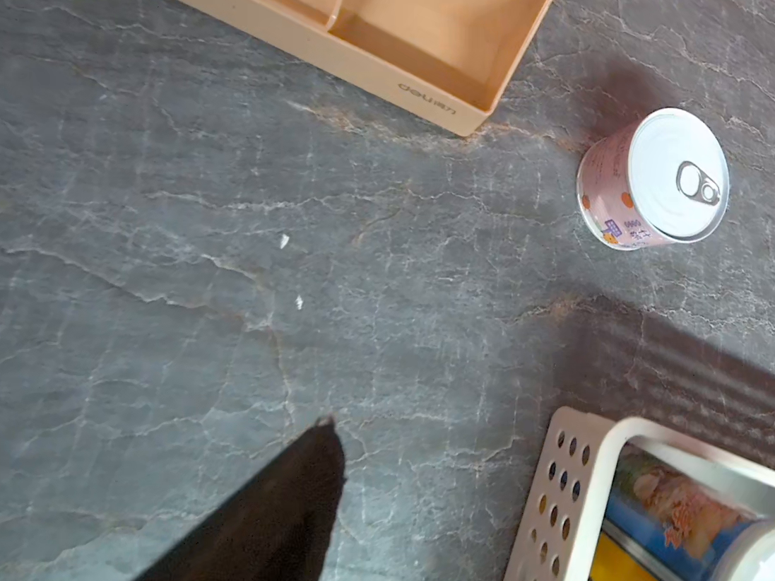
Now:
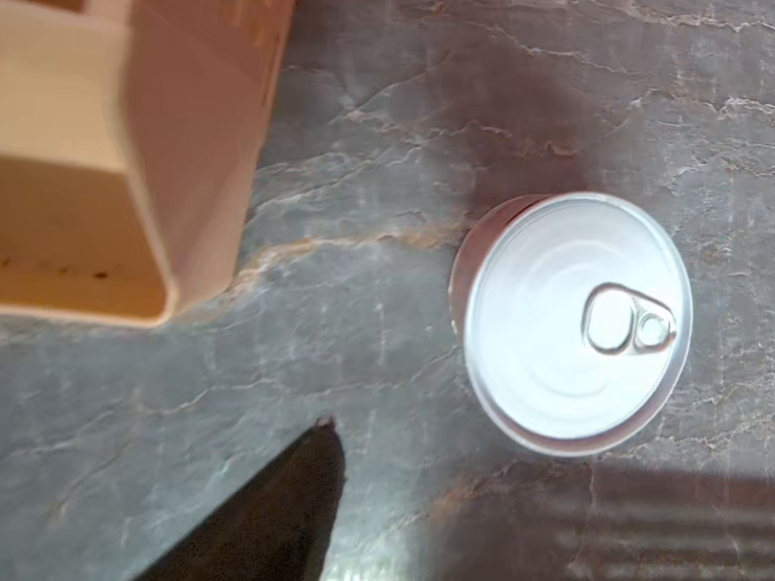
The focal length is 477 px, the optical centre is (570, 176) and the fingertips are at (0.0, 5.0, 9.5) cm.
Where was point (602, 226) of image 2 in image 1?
[689, 132]
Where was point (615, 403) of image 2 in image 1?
[689, 224]
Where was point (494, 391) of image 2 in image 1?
[636, 198]
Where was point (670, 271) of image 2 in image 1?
[718, 167]
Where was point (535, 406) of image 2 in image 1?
[655, 212]
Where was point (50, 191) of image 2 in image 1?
[400, 54]
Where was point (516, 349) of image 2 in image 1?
[647, 178]
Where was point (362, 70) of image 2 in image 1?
[545, 42]
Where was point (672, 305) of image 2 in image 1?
[718, 184]
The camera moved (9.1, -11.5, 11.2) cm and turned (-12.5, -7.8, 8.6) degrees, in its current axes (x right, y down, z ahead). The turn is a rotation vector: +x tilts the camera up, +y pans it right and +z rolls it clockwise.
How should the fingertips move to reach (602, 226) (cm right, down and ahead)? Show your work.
Match in image 1: (689, 132)
Lens distortion: small
Without the rotation = (689, 132) rotated by (12.5, 7.8, -8.6) degrees = (752, -6)
Disparity in y = -6 − 226 = -232 px
Pixels from centre = -6 − 176 = -182 px
Depth = (focal length × move down − pixels from centre × move ahead) / disparity = (477 × (-11.5) − (-182) × 11.2) / (-232) = (-5485.5 − (-2038.4)) / (-232) = -3447.1 / (-232) = 14.9 cm
Right of the camera = (x − centre x) × depth / focal length = (602 − 570) × 14.9 / 477 = 1.0 cm
Down from the camera = (y − centre y) × depth / focal length = (226 − 176) × 14.9 / 477 = 1.6 cm
Offset = (right, down, depth) − fingertips = (1.0, 1.6, 14.9) − (0.0, 5.0, 9.5) = (1.0, -3.4, 5.4) cm
Between the fingers? no
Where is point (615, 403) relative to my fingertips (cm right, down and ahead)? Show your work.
Match in image 1: (689, 224)
Lens distortion: small
Without the rotation = (689, 224) rotated by (12.5, 7.8, -8.6) degrees = (760, 95)
Disparity in y = 95 − 403 = -308 px
Pixels from centre = 95 − 176 = -81 px
Depth = (focal length × move down − pixels from centre × move ahead) / disparity = (477 × (-11.5) − (-81) × 11.2) / (-308) = (-5485.5 − (-907.2)) / (-308) = -4578.3 / (-308) = 14.9 cm
Right of the camera ≈ 1.4 cm
Down from the camera ≈ 6.7 cm
Offset = (right, down, depth) − fingertips = (1.4, 6.7, 14.9) − (0.0, 5.0, 9.5) = (1.4, 1.7, 5.4) cm
Between the fingers? no
